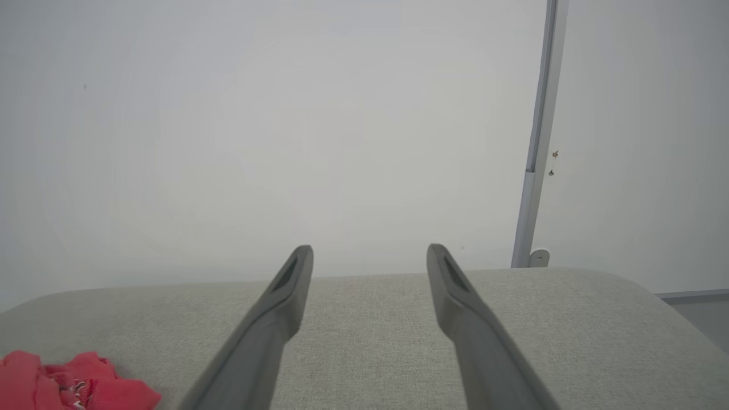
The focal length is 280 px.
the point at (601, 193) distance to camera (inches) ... 24
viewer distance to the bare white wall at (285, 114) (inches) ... 20
